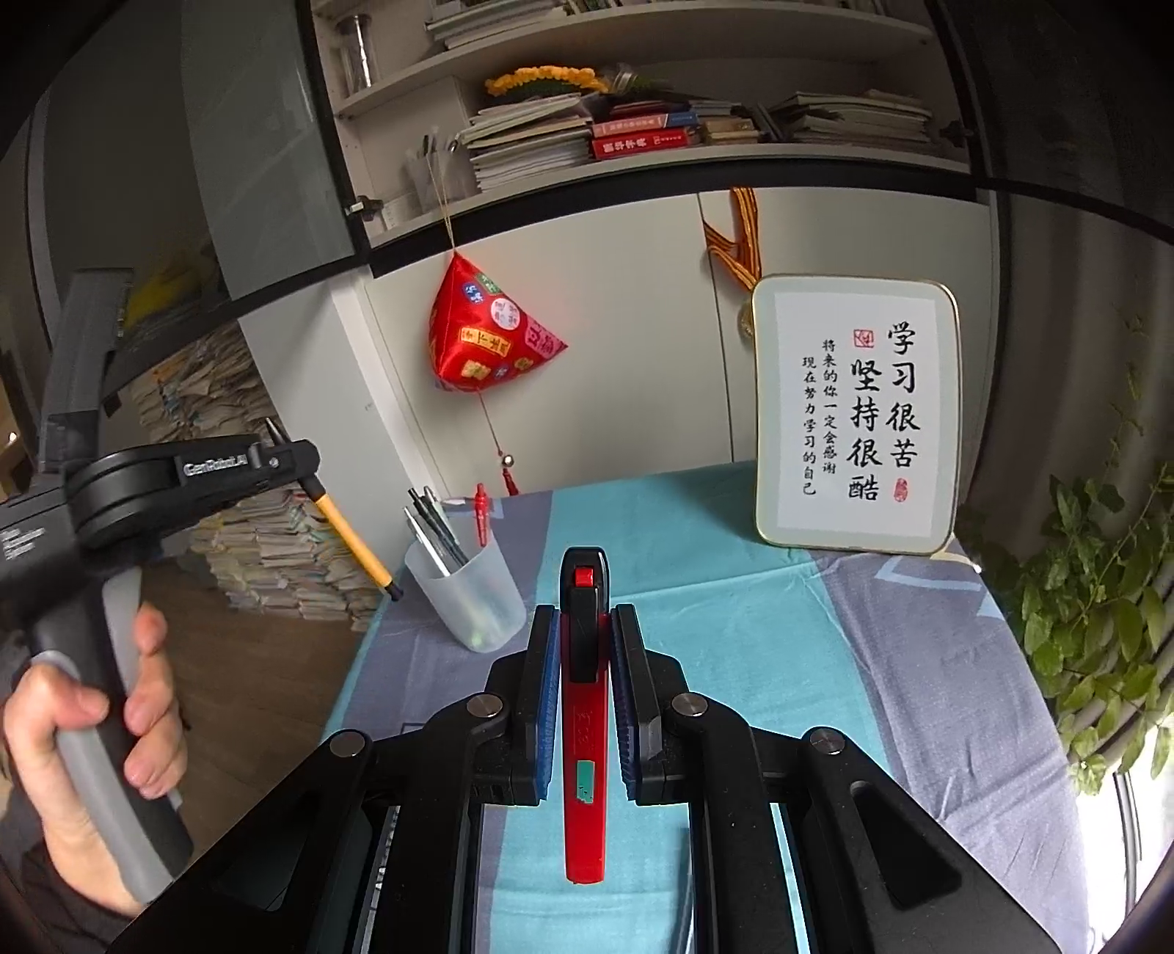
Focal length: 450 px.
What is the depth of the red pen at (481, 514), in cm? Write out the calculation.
Real size ≈ 4.9 cm
Edge pixels: (481, 483), (481, 547)
Apparent size = 547 - 483 = 64 px
Distance = focal length × real size / apparent size = 450 × 4.9 / 64 = 34.5 cm
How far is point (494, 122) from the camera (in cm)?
49.3
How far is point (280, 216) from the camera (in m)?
0.422
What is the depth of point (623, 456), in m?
0.758
